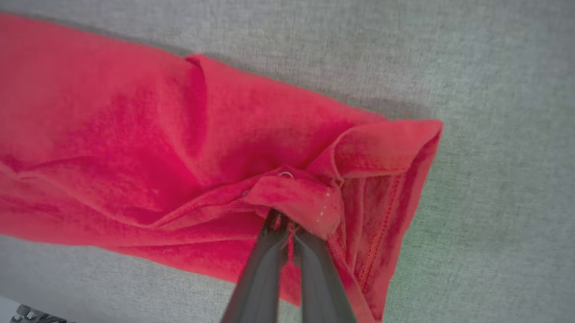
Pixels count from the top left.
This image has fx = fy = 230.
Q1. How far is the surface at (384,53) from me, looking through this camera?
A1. 99 millimeters.

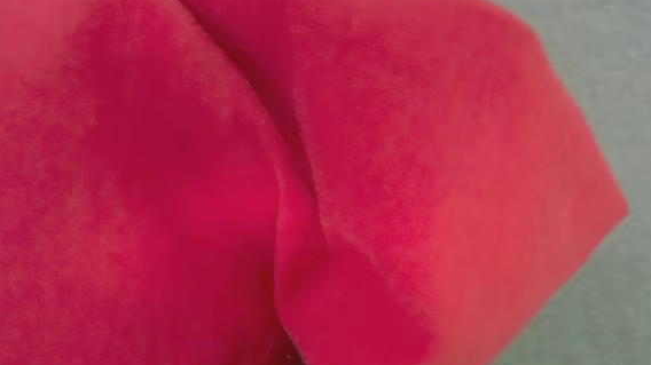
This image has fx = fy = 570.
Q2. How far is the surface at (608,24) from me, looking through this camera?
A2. 162 millimeters.

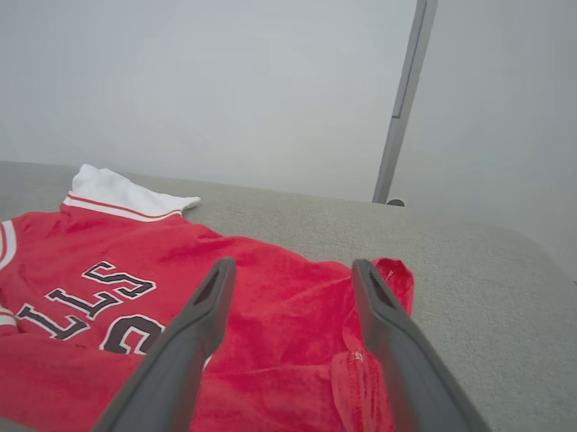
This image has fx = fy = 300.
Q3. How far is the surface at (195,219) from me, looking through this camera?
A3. 362 millimeters.

